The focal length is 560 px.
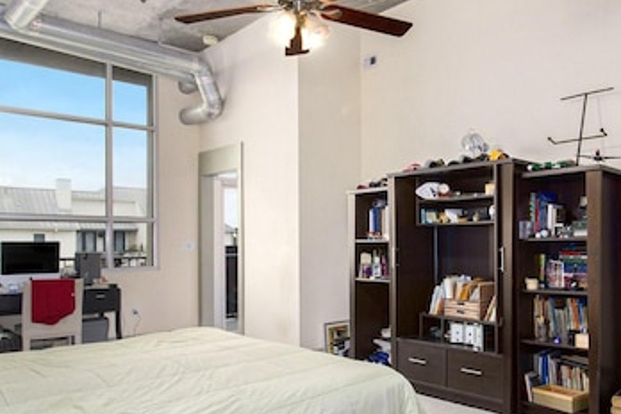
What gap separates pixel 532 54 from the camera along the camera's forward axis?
4.20 metres

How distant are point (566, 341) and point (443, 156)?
6.44 feet

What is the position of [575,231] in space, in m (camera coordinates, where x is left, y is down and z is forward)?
(-1.71, 0.15, 3.43)

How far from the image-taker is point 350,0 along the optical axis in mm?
5450

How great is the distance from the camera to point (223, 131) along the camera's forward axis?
6.59 meters

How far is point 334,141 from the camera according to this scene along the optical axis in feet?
18.1

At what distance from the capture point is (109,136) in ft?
22.1

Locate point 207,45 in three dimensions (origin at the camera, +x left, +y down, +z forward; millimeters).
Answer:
(1119, -1805, 6814)

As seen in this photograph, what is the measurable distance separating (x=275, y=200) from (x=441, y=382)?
8.12 ft

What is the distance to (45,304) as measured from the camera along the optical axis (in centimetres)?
523

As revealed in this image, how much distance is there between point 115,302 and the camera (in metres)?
5.93

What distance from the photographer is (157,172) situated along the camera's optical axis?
688 centimetres

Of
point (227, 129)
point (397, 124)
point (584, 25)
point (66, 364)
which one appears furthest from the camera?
point (227, 129)

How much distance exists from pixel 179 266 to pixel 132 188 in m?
1.03

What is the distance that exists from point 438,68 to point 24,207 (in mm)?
4402

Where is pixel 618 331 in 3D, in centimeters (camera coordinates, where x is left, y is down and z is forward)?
(-203, 81, 341)

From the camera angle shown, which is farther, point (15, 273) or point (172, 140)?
point (172, 140)

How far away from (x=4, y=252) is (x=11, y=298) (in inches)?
24.1

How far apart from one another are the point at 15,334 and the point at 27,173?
1.72 meters

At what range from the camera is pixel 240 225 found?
6119 mm

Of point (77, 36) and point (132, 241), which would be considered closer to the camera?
point (77, 36)

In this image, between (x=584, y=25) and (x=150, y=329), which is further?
(x=150, y=329)

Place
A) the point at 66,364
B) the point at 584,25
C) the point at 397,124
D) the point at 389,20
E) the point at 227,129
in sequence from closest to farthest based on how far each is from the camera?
the point at 66,364 < the point at 389,20 < the point at 584,25 < the point at 397,124 < the point at 227,129
